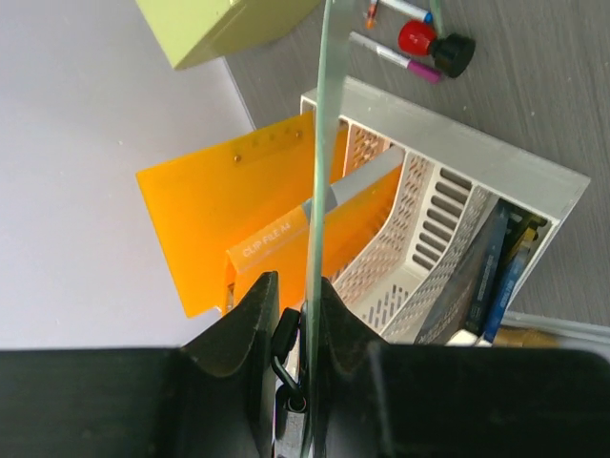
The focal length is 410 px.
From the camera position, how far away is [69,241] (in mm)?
614

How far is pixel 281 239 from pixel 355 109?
224 mm

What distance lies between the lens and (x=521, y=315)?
56.7cm

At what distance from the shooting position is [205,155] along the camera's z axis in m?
0.452

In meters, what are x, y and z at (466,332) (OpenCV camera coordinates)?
(0.138, 0.088, 0.352)

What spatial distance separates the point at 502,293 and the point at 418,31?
11.20 inches

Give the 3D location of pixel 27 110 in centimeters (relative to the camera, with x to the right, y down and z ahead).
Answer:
(-39.8, -17.0, 57.8)

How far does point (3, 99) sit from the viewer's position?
1.837 feet

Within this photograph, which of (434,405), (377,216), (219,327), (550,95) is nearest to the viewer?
(434,405)

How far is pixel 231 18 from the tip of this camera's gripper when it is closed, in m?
0.374

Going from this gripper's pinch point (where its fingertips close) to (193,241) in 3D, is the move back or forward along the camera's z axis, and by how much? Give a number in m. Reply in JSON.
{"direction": "forward", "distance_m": 0.350}

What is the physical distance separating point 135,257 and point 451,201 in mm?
496

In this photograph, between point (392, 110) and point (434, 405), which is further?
point (392, 110)

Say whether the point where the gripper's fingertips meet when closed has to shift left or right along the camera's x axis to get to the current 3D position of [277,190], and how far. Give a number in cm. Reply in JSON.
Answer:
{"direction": "left", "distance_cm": 3.0}

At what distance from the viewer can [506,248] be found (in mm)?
462

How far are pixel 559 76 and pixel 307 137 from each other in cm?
27.6

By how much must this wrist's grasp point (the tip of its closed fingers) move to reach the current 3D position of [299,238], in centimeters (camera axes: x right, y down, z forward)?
(0.1, -1.0, 23.5)

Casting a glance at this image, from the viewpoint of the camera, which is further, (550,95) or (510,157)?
(510,157)

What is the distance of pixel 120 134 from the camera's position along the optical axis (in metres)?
0.656

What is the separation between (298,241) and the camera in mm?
387

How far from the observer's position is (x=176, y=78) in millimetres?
715

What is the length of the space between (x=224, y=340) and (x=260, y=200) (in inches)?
17.73

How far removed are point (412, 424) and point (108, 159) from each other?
2.308 feet

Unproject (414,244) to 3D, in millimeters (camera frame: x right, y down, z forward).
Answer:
(167, 24, 634)

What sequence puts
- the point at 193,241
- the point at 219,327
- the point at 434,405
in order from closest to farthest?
the point at 434,405 < the point at 219,327 < the point at 193,241

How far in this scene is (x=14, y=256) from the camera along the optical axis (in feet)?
1.883

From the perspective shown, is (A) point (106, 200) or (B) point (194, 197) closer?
(B) point (194, 197)
